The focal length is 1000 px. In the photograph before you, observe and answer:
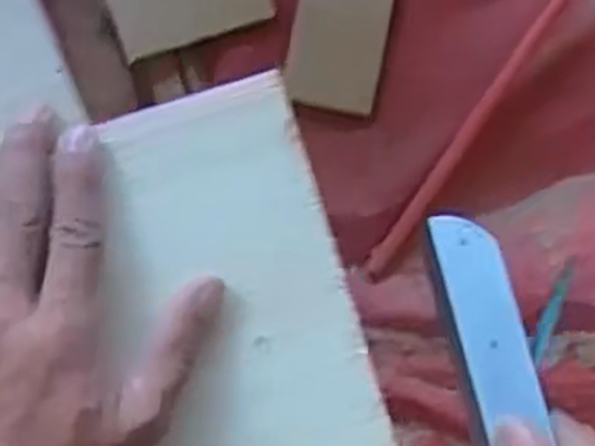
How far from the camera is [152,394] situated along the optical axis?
433 mm

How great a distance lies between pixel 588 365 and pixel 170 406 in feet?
3.044

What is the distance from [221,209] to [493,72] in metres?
0.803

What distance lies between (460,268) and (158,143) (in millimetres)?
163

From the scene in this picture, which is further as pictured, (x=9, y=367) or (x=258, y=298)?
(x=258, y=298)

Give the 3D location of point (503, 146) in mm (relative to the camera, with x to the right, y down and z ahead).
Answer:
(248, -92, 1199)

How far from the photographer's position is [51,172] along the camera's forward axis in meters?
0.446

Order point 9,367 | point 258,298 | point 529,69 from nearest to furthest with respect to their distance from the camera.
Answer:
1. point 9,367
2. point 258,298
3. point 529,69

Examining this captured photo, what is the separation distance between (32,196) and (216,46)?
0.802 metres

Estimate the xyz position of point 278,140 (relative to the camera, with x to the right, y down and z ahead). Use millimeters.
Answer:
(-9, -38, 456)

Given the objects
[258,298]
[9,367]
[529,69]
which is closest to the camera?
[9,367]

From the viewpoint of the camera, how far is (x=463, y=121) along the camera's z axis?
1.201 meters

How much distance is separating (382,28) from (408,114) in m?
0.108

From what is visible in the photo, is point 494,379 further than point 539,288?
No

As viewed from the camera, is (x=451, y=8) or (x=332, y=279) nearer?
(x=332, y=279)

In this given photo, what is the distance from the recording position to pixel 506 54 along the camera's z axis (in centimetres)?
118.9

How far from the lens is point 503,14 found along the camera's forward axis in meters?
1.193

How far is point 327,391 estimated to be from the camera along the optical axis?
465 millimetres

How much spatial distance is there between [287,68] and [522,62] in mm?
279

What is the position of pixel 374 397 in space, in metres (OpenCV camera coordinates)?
(0.036, 0.082, 0.465)

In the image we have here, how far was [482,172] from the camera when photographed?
120.4 cm

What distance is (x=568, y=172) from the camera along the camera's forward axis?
3.983ft

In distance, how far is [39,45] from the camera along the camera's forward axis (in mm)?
473
